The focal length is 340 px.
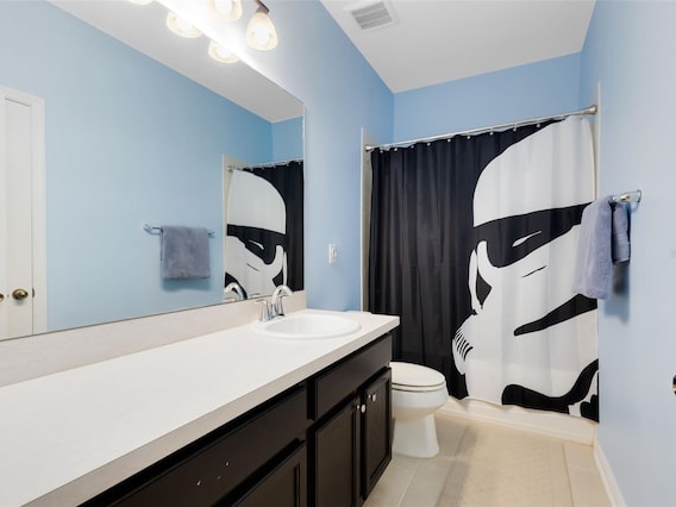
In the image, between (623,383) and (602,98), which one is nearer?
(623,383)

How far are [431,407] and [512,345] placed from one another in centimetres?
75

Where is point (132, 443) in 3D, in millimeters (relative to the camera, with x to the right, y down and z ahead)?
(-342, 315, 563)

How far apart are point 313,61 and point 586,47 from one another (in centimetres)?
175

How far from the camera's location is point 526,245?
2.16m

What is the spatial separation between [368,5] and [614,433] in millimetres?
2537

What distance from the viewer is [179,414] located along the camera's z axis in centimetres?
66

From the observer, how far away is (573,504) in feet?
5.19

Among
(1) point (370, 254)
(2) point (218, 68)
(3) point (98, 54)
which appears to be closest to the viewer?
(3) point (98, 54)

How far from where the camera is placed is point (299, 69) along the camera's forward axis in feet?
5.97

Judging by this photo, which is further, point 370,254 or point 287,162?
point 370,254

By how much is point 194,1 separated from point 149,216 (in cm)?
82

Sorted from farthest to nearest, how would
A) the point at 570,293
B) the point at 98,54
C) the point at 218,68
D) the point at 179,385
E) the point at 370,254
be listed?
the point at 370,254 > the point at 570,293 > the point at 218,68 > the point at 98,54 > the point at 179,385

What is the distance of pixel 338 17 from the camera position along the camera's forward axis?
2.07m

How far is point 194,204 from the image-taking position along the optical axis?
1.30 m

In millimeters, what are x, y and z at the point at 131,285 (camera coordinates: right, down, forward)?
(-661, 101, 1083)

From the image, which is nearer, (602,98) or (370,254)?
(602,98)

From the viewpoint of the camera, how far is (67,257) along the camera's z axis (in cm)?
92

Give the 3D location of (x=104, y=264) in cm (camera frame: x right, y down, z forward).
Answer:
(-70, 3, 101)

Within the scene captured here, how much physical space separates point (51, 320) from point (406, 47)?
2.46 m

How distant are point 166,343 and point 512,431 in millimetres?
2187

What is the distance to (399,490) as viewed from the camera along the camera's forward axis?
167 centimetres

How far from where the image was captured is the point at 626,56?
4.63 feet
